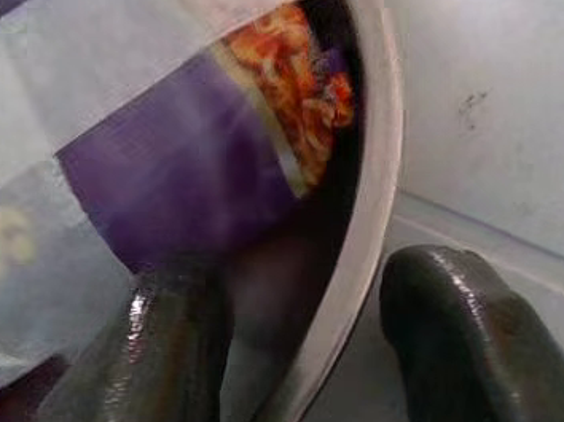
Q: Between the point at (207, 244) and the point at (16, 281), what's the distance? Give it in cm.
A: About 3.2 cm, straight-line.
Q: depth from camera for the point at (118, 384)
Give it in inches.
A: Its depth is about 2.6 in.
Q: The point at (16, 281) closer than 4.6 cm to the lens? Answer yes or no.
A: no
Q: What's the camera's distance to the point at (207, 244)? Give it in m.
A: About 0.106 m from the camera.
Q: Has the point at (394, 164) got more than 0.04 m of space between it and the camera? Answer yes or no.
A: yes
